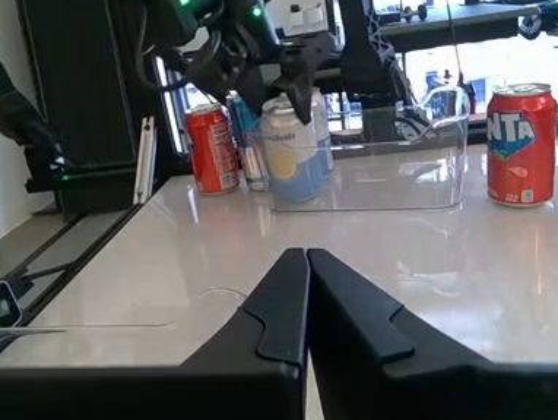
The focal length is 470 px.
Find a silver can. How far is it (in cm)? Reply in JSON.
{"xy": [320, 111], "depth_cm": 57.5}
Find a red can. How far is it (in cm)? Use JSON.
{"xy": [522, 107], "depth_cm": 46.6}
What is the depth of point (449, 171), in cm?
55.7
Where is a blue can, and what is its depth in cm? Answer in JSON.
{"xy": [254, 177], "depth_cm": 68.3}
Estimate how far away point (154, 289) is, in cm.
47.7
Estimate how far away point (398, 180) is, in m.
0.575
